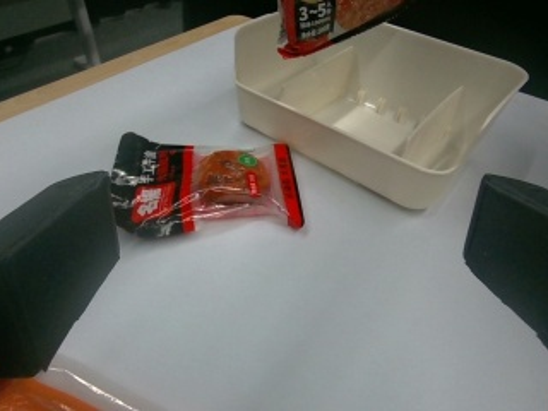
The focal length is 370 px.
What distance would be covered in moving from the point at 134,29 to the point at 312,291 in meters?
2.374

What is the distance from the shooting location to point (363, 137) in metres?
0.387

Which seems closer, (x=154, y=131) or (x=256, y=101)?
(x=256, y=101)

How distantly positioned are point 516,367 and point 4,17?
1890mm

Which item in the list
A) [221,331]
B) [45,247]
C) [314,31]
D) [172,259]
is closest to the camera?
[45,247]

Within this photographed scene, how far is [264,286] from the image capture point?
258mm

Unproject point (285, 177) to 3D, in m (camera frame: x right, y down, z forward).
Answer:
(0.009, -0.024, 0.319)

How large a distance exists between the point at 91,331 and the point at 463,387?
0.742ft

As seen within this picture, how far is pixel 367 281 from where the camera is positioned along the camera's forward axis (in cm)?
26.7

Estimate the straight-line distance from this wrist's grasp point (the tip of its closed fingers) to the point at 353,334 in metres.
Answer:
0.163

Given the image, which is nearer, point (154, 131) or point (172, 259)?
point (172, 259)

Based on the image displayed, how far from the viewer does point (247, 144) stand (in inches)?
14.61

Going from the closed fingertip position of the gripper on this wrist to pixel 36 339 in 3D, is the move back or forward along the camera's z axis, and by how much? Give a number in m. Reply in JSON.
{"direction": "back", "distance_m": 0.049}

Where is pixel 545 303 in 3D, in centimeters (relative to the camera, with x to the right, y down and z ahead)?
(5.1, 1.9, 7.0)

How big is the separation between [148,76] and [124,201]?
23.7 centimetres

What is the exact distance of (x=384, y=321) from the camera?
9.69 inches

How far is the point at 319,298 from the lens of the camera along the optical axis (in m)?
0.254

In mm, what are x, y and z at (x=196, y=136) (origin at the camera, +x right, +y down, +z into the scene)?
(-79, -70, 376)

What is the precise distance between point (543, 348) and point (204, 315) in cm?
22.0

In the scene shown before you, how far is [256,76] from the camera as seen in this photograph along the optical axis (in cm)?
39.4

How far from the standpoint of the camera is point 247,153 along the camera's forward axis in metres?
0.330

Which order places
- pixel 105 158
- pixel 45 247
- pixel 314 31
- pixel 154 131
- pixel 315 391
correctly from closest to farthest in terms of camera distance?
pixel 45 247 → pixel 315 391 → pixel 314 31 → pixel 105 158 → pixel 154 131

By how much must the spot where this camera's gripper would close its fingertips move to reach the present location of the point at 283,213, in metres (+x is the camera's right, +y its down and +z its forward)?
(0.005, 0.011, 0.184)

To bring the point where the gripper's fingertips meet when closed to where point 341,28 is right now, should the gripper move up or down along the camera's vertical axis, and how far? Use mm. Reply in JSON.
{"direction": "up", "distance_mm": 138}

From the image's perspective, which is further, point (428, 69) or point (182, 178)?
point (428, 69)

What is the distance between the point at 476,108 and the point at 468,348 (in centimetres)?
22.8

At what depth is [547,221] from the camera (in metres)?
0.069
